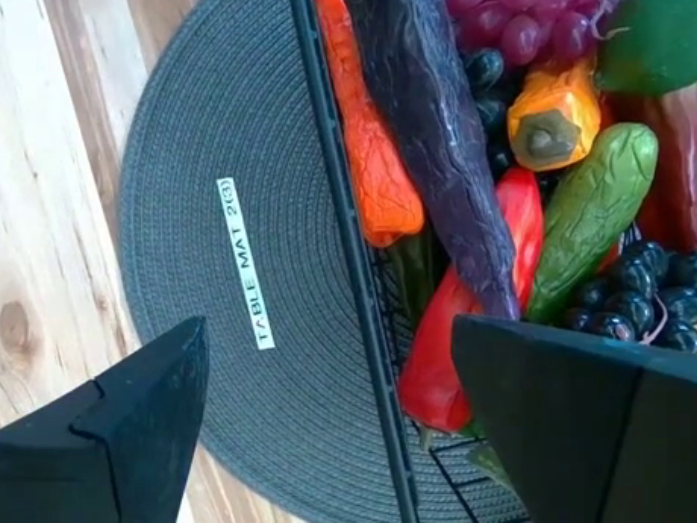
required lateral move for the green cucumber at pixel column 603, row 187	right
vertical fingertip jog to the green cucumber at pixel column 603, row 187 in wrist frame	8 mm up
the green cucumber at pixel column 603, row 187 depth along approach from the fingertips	112 mm
